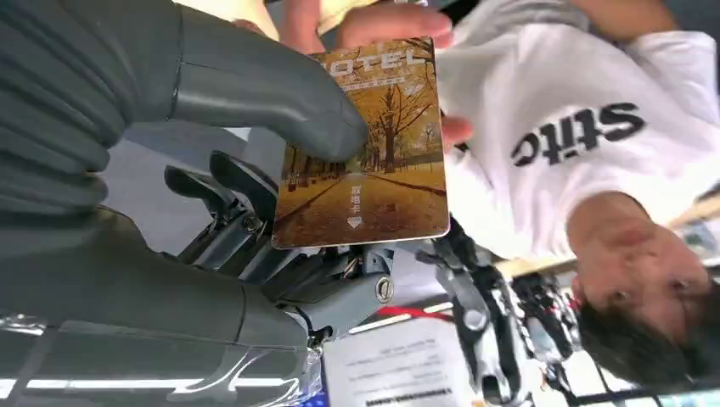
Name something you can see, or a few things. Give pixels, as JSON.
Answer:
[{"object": "golden hotel card", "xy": [374, 170]}]

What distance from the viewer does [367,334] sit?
29.434 feet

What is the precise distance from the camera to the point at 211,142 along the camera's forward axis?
1940 mm

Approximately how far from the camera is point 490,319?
5.610 feet
